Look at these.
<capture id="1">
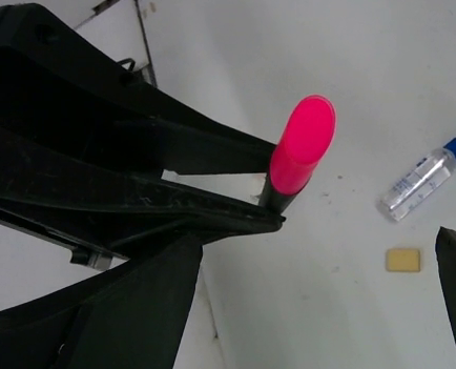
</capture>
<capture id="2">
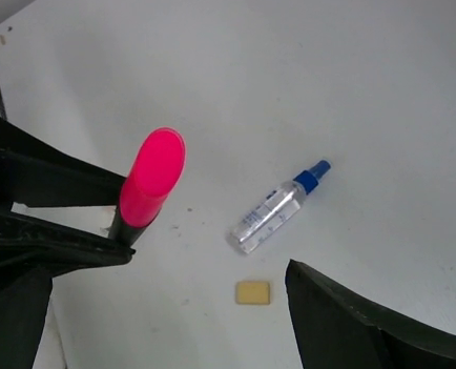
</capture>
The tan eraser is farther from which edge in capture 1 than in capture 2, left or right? Left.
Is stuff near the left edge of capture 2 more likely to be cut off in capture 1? No.
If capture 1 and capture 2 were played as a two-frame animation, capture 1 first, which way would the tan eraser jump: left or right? Left.
